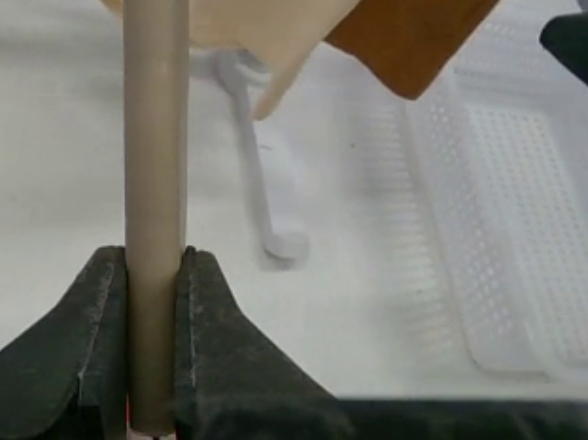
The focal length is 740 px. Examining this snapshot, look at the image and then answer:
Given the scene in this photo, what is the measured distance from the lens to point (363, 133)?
69.0 centimetres

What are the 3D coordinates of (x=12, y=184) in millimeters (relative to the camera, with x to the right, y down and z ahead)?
(-202, -25, 509)

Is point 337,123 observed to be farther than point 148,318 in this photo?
Yes

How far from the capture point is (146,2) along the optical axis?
11.9 centimetres

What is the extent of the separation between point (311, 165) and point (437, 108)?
4.56 inches

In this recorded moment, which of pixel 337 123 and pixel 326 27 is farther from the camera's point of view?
pixel 337 123

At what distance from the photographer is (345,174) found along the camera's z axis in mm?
658

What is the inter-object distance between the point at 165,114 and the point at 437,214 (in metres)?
0.567

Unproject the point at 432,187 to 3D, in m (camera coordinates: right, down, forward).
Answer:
(0.120, -0.029, 0.678)

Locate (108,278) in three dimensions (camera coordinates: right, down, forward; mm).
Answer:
(-31, 10, 121)

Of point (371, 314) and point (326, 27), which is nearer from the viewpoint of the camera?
point (326, 27)

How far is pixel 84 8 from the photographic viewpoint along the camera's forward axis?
601 millimetres

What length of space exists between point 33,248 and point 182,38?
0.412 metres

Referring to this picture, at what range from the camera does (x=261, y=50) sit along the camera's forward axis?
17.10 inches

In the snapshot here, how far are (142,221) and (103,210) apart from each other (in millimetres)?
426

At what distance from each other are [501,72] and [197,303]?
0.698 metres

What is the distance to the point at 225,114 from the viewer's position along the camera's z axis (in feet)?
2.046

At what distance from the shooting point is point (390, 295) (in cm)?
62.7

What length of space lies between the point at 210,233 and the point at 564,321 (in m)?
0.339

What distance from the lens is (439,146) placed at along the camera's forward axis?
652 mm

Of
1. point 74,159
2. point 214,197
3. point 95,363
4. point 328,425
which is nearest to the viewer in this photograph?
point 328,425

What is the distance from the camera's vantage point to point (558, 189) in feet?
2.539

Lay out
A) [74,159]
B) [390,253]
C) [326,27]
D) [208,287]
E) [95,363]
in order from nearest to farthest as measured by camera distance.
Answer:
[95,363] → [208,287] → [326,27] → [74,159] → [390,253]
